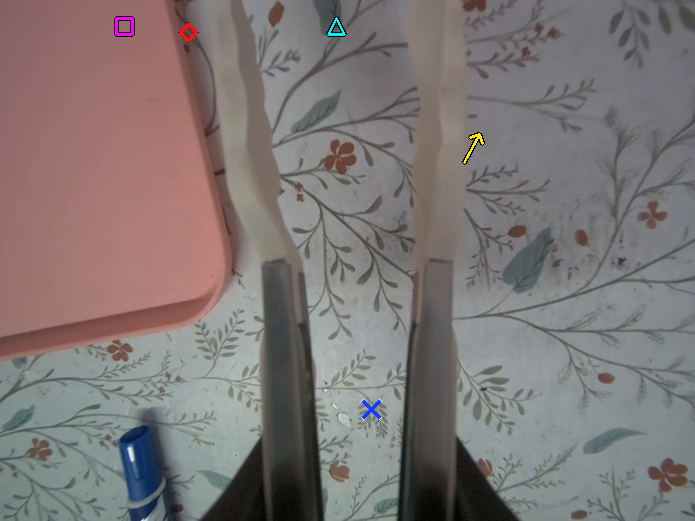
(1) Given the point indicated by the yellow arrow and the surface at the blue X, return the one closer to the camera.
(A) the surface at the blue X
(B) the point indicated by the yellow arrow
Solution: (B) the point indicated by the yellow arrow
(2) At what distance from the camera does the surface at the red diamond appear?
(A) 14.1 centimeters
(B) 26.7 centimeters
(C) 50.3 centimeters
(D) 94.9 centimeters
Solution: (A) 14.1 centimeters
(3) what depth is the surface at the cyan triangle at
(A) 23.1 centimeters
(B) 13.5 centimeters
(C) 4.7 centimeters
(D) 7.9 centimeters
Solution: (B) 13.5 centimeters
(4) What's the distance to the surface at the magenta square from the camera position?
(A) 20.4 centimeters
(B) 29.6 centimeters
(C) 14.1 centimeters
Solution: (C) 14.1 centimeters
